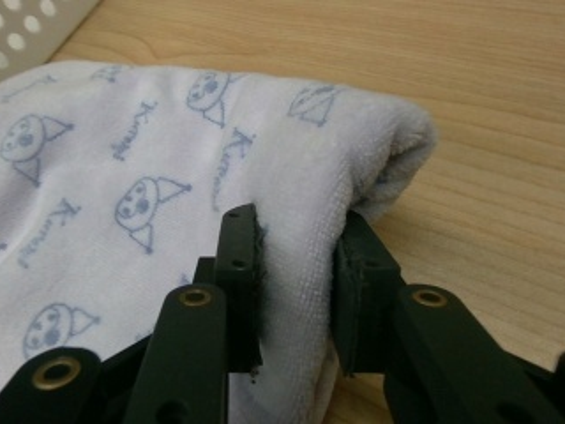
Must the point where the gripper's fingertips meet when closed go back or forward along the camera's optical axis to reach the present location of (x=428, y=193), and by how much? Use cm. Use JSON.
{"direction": "forward", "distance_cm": 2.1}

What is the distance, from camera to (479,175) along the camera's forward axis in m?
0.132

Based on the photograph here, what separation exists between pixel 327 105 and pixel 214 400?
2.88 inches

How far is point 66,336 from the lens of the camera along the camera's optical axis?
0.303 feet

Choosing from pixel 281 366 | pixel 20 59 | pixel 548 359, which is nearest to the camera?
pixel 281 366

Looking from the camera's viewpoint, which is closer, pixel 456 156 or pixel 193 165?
pixel 193 165

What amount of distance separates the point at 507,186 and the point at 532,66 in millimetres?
53

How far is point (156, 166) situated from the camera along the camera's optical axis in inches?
4.76

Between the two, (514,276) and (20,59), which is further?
(20,59)

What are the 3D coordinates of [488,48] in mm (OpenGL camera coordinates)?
(80, 64, -155)

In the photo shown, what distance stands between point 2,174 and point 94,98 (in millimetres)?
47

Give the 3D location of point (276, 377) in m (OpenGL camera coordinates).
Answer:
(-0.001, -0.035, -0.081)

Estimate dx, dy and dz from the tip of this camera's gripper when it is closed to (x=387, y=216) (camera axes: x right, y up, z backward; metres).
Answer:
(0.034, 0.005, -0.017)

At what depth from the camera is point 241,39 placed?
7.66 inches

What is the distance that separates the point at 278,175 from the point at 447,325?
48mm

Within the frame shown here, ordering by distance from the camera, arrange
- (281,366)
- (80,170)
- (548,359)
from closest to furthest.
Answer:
(281,366) < (548,359) < (80,170)

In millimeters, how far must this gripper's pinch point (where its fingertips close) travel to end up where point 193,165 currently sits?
35

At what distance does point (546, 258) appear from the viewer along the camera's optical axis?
0.380 feet

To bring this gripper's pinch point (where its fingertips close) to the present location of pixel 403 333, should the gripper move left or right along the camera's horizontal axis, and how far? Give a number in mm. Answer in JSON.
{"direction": "right", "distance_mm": 20}

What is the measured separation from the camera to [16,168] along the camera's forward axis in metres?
0.142

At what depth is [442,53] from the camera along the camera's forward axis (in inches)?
6.27

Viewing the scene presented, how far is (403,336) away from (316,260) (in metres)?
0.022

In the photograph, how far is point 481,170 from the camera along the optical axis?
13.3 cm

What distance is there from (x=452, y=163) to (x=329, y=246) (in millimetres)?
77

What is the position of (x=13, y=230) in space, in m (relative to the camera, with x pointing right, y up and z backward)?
(-0.096, -0.007, -0.129)

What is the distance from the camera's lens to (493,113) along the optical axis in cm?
14.1

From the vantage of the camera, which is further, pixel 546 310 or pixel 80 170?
pixel 80 170
